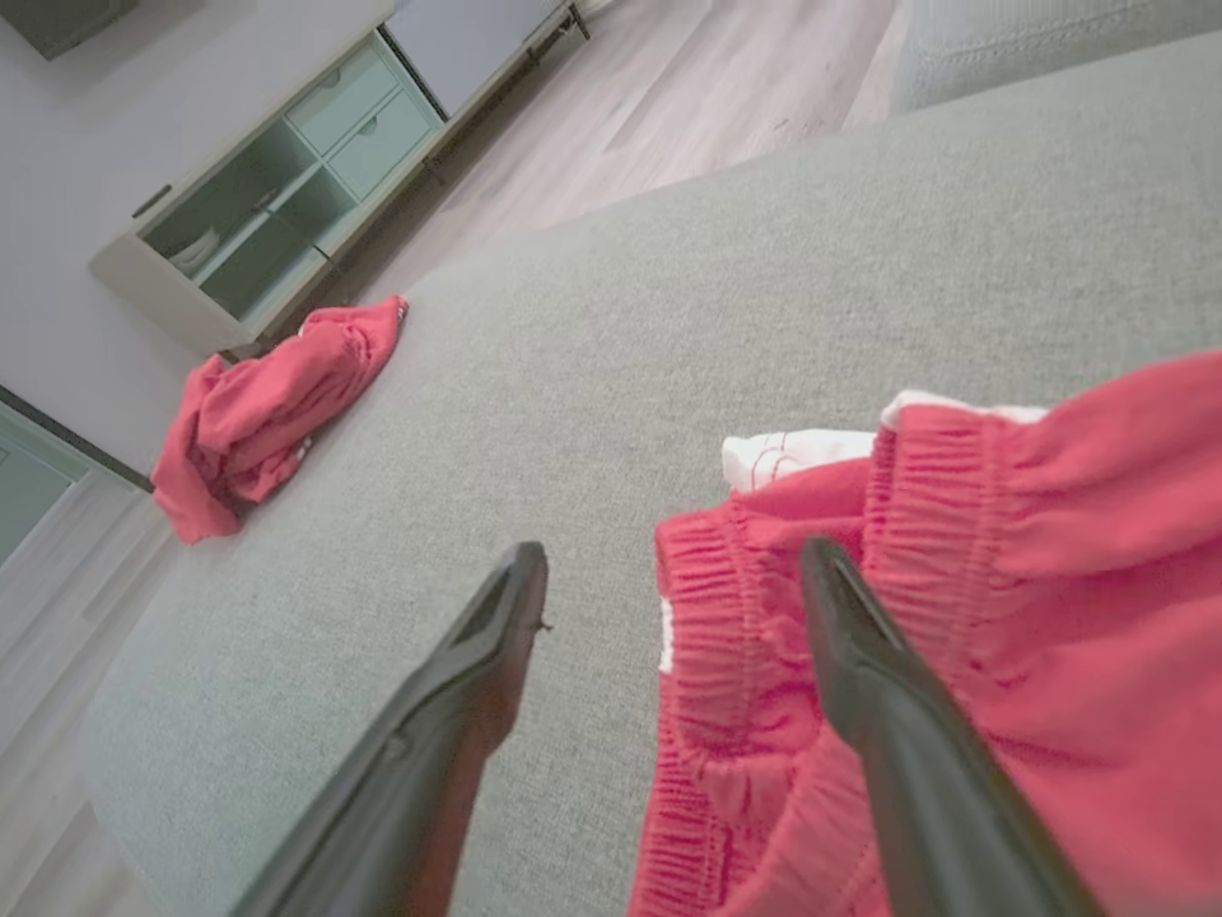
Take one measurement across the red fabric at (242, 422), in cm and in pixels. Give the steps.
Physical size ≈ 19.2 cm
Opposite edges: (161, 506), (354, 308)
Size in the image = √((354 − 161)² + (506 − 308)²) = 277 px
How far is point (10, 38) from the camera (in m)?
1.473
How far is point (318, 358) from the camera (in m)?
0.398
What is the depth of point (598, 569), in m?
0.212
